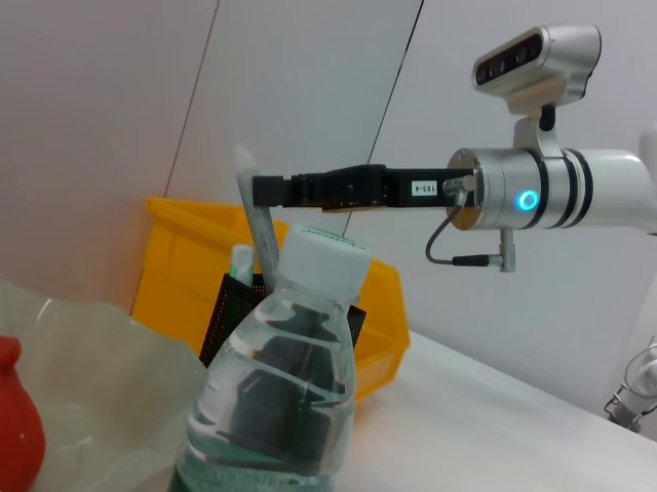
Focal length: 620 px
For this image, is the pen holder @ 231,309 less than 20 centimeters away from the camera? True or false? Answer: False
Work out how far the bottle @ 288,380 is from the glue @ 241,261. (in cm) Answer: 19.9 centimeters
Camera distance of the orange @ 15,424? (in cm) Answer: 28.3 centimeters
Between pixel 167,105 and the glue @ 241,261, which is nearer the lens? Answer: The glue @ 241,261
